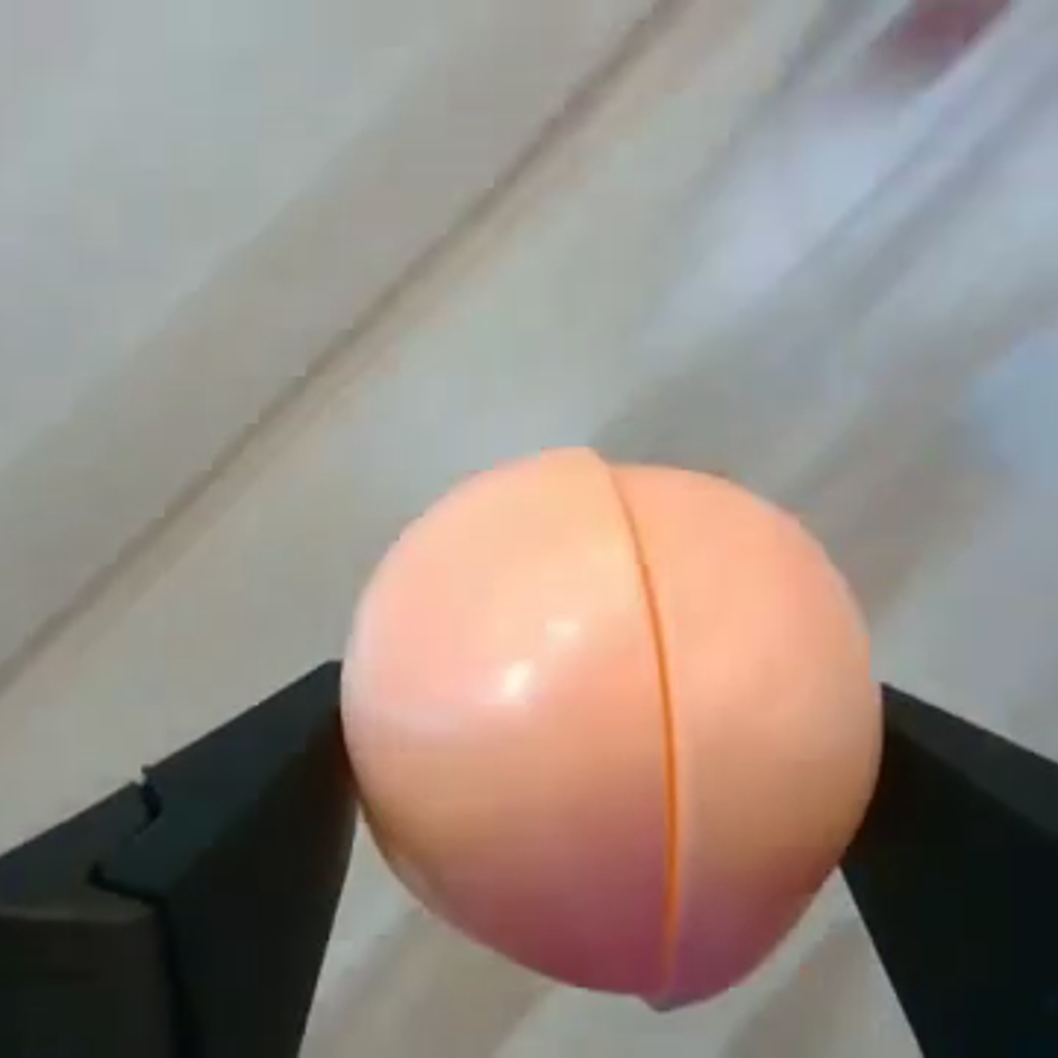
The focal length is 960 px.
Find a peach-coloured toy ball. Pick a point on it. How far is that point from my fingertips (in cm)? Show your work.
Where the fingertips would meet: pixel (589, 705), depth ≈ 11.0 cm
Peach-coloured toy ball: pixel (553, 677), depth ≈ 7.6 cm
Forward = object depth - fingertip depth = 7.6 - 11.0 = -3.4 cm
Right of the fingertips ≈ -0.6 cm
Down from the fingertips ≈ -0.8 cm
Total distance = √(forward² + right² + down²) = √((-3.4)² + (-0.6)² + (-0.8)²) = 3.5 cm
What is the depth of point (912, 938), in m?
0.085
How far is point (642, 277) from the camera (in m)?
0.239
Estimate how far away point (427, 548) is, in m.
0.089
